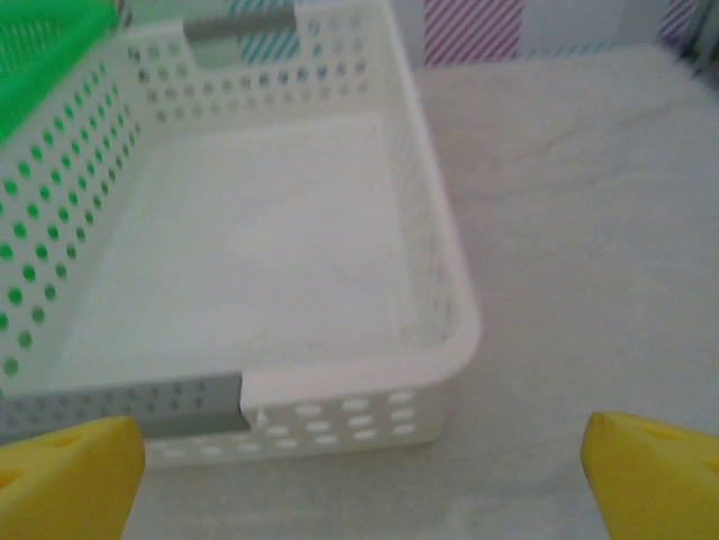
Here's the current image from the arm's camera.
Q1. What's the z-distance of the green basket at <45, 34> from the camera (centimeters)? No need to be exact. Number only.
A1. 35

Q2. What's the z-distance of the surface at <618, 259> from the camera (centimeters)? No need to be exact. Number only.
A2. 23

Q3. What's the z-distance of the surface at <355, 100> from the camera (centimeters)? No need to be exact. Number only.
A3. 35

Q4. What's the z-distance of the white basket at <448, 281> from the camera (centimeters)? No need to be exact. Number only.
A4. 13

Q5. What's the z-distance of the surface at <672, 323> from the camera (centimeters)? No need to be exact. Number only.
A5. 20

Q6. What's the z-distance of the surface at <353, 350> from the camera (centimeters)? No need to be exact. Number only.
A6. 21

